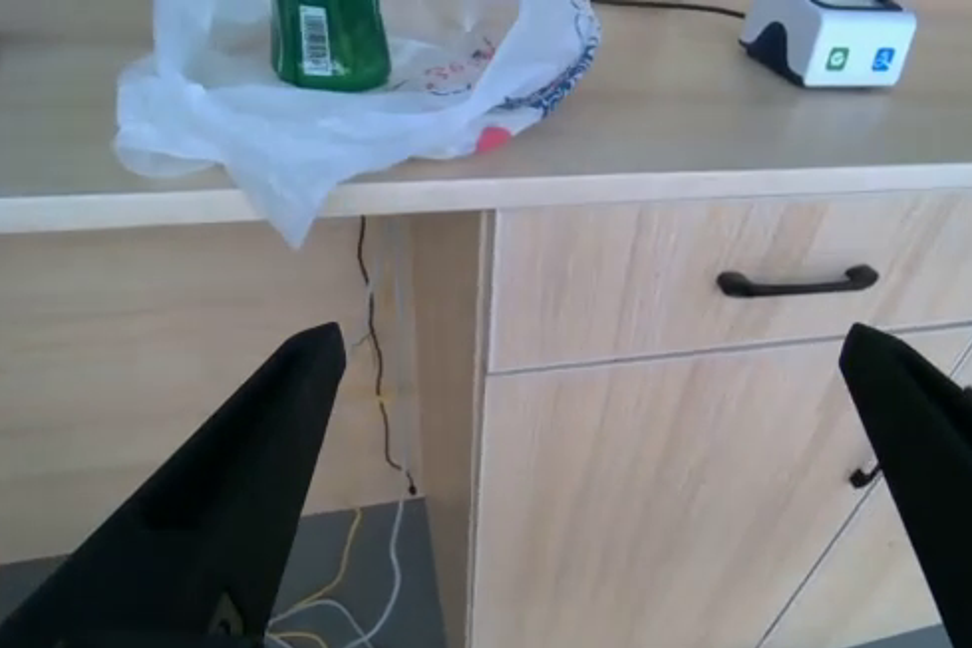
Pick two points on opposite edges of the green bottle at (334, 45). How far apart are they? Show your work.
Physical span ≈ 6.2 cm
Endpoints: (273, 45), (386, 45)
Span in the image = 386 - 273 = 113 px
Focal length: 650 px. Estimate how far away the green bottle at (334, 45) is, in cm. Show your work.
Depth = focal length · physical span / span in the image = 650 · 6.2 / 113 = 35.7 cm
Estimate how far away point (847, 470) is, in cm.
68.1
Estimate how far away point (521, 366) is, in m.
0.450
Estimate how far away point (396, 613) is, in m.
1.082
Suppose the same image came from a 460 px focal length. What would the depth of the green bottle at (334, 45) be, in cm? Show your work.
Depth = focal length · physical span / span in the image = 460 · 6.2 / 113 = 25.2 cm
